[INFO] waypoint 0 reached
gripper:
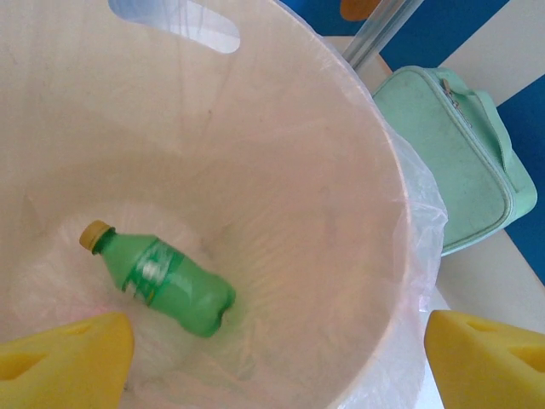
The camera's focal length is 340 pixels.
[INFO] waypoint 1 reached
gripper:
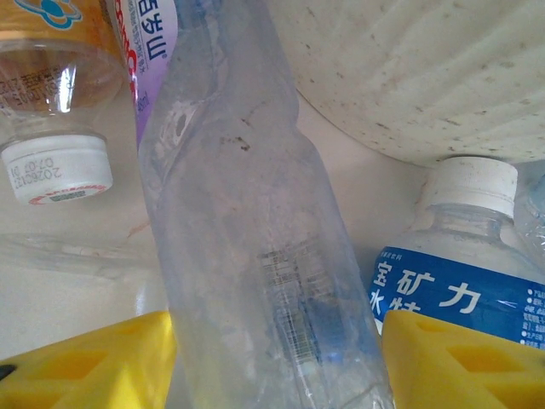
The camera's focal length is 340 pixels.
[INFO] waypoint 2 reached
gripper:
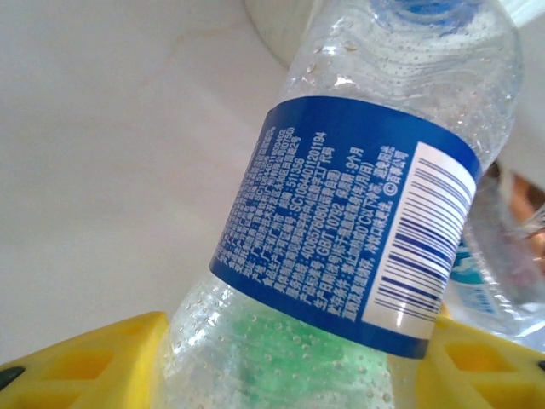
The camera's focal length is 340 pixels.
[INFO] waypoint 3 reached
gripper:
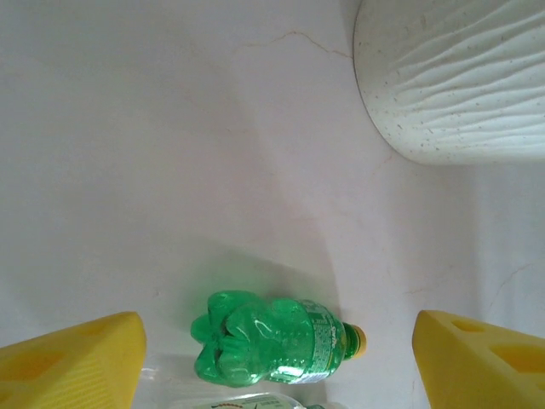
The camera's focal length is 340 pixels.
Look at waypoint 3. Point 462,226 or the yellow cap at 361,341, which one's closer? yellow cap at 361,341
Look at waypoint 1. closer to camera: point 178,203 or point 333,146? point 178,203
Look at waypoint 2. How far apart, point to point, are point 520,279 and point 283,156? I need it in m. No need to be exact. 0.27
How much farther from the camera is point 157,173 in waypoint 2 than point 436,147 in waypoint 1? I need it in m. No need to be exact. 0.11
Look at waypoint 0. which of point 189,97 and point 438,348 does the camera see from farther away point 189,97
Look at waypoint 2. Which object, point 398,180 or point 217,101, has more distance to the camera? point 217,101
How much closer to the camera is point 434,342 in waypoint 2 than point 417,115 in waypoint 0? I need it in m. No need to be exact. 0.39
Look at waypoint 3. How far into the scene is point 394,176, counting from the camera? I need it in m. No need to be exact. 0.35
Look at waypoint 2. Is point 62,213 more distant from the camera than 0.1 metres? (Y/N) Y.
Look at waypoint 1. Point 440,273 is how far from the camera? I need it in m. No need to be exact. 0.11
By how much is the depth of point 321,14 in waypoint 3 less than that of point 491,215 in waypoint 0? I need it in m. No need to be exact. 0.11
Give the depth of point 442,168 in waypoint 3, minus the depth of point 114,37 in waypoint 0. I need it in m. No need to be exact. 0.16
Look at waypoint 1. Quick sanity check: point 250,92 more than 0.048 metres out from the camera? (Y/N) Y.
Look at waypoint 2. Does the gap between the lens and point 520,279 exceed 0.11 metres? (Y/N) Y.
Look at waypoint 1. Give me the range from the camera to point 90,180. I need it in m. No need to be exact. 0.11
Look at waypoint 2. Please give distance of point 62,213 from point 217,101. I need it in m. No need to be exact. 0.14
